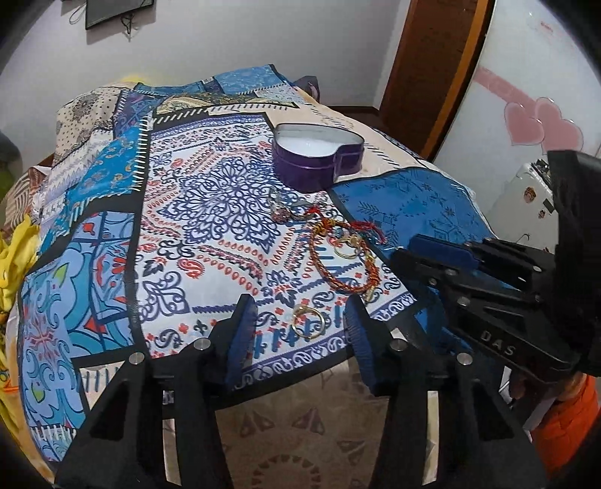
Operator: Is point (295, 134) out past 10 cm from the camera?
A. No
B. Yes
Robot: B
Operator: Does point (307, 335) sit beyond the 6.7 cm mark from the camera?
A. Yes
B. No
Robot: A
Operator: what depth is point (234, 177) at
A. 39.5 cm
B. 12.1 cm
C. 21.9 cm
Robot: C
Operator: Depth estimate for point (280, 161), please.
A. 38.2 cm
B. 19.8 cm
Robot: B
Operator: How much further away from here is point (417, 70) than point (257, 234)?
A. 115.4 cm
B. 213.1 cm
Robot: A
